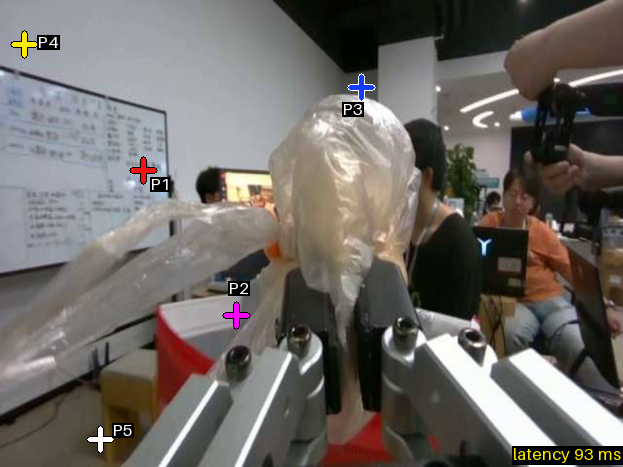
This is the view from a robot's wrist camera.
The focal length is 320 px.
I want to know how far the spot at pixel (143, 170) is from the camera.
roughly 2.55 meters
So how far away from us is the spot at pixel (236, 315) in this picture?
roughly 0.43 meters
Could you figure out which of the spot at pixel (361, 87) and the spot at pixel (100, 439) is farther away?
the spot at pixel (361, 87)
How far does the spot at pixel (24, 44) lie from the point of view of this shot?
roughly 1.90 meters
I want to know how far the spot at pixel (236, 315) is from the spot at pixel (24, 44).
roughly 2.39 meters
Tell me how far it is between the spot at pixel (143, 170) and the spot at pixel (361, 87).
roughly 4.32 meters
